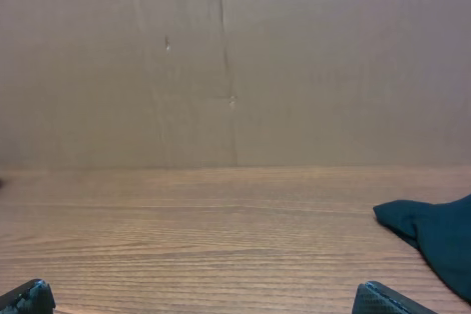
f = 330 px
Q: fingertips to the dark garment @ column 463, row 231 under 20 inches? Reply YES or NO.
A: YES
